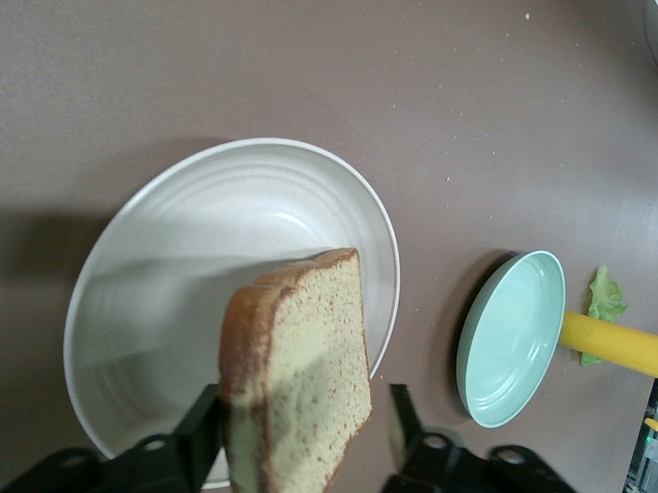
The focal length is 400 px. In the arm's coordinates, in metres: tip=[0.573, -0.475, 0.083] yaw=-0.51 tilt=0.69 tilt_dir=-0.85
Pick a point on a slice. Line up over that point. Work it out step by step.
Slice: pixel (299, 375)
Where the gripper would land: (307, 401)
Error right in the image ≈ -0.005 m
Error up in the image ≈ 0.018 m
Image right, in the arm's axes = (cos(yaw), sin(yaw)) = (cos(-0.51), sin(-0.51)) = (0.873, -0.488)
Image up, in the arm's axes = (-sin(yaw), cos(yaw)) = (0.488, 0.873)
Move = error right * image right + error up * image up = -0.005 * (0.873, -0.488) + 0.018 * (0.488, 0.873) = (0.004, 0.018) m
Target = tip + move = (0.573, -0.475) + (0.004, 0.018) = (0.577, -0.457) m
Length of the move = sqrt(0.004^2 + 0.018^2) = 0.018 m
Lined up before the move (within 0.02 m)? 0.018 < 0.02, so yes
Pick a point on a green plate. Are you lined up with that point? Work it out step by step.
Green plate: pixel (511, 340)
Where the gripper would land: (307, 401)
Error right in the image ≈ 0.354 m
Error up in the image ≈ -0.143 m (measured parallel to the ground, though from here the point appears above the landing spot)
Image right, in the arm's axes = (cos(yaw), sin(yaw)) = (cos(-0.51), sin(-0.51)) = (0.873, -0.488)
Image up, in the arm's axes = (-sin(yaw), cos(yaw)) = (0.488, 0.873)
Move = error right * image right + error up * image up = 0.354 * (0.873, -0.488) + (-0.143) * (0.488, 0.873) = (0.239, -0.298) m
Target = tip + move = (0.573, -0.475) + (0.239, -0.298) = (0.812, -0.773) m
Length of the move = sqrt(0.239^2 + (-0.298)^2) = 0.382 m
Lined up (within 0.02 m)? 0.382 >= 0.02, so no
